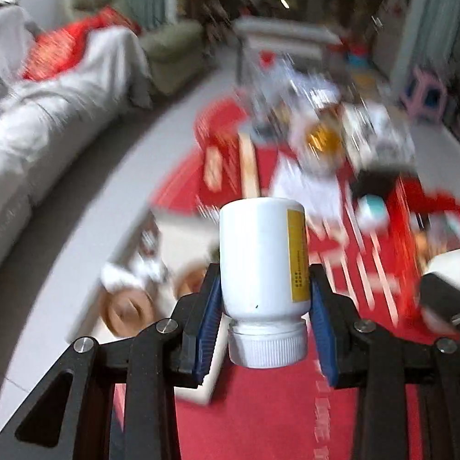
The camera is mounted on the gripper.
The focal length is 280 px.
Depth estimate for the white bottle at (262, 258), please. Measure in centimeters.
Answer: around 9.4 cm
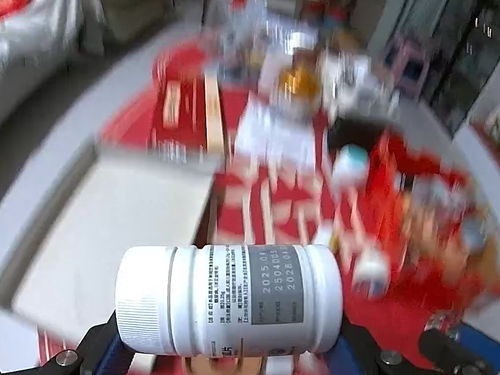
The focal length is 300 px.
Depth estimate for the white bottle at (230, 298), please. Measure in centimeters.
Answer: around 8.3 cm
